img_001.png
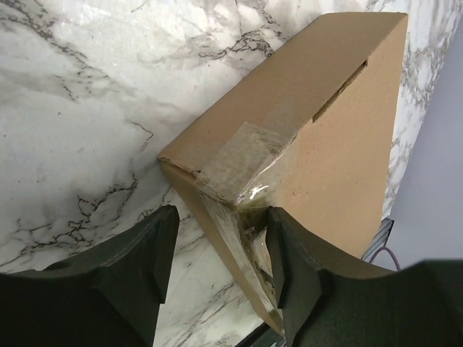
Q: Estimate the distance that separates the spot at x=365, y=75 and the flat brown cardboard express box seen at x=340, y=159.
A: about 5.3 centimetres
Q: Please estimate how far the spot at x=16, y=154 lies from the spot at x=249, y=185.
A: about 9.4 centimetres
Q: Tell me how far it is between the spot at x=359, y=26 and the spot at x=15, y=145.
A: about 20.7 centimetres
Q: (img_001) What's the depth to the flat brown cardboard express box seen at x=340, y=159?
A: about 18.3 centimetres
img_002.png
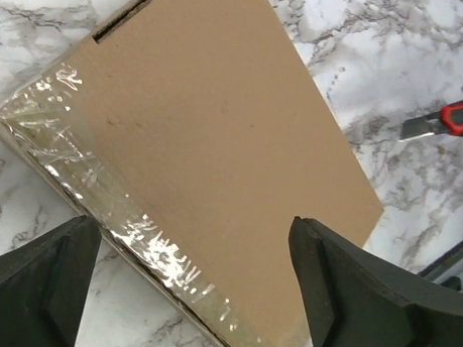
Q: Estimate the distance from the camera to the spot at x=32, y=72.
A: about 23.7 centimetres
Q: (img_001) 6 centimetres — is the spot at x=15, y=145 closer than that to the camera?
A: no
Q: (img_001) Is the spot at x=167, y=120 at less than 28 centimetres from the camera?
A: yes
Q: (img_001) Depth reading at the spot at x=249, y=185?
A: about 12.4 centimetres
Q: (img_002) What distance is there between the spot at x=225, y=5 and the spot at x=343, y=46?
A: about 21.0 centimetres
